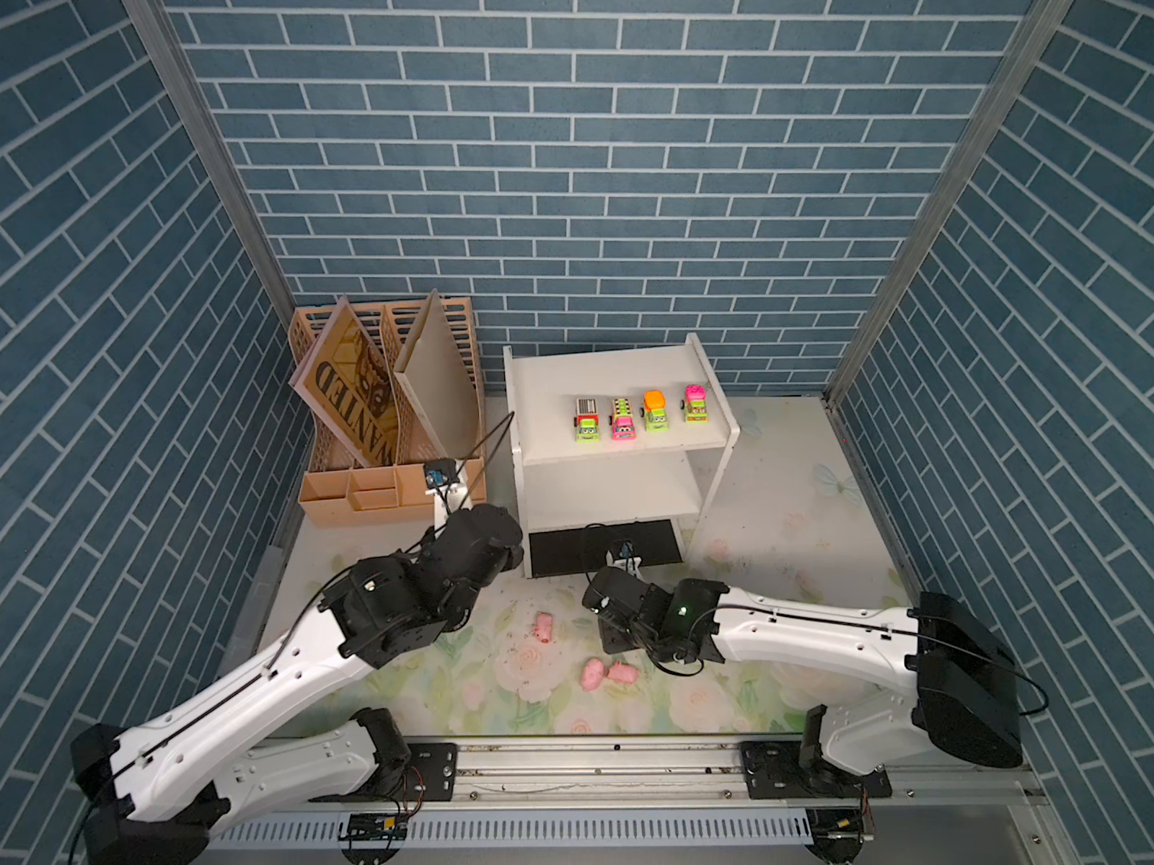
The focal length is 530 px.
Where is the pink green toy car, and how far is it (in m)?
(694, 402), 0.707 m
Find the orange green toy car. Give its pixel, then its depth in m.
(653, 411), 0.697 m
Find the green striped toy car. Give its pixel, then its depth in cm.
(624, 428), 68.4 cm
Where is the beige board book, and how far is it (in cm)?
(432, 367), 97.8 cm
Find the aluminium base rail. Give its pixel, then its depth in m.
(435, 774), 0.746 m
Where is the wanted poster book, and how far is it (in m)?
(345, 374), 0.945 m
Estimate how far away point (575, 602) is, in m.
0.921
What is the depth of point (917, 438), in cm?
99.4
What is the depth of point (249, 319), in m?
0.962
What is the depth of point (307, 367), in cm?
85.5
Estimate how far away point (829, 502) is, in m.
1.069
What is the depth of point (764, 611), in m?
0.532
